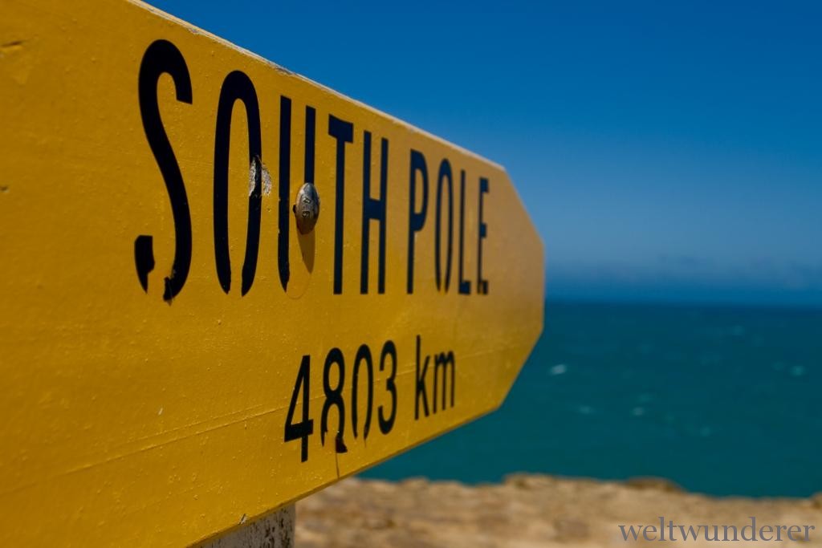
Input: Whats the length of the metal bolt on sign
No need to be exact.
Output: About 2 cm
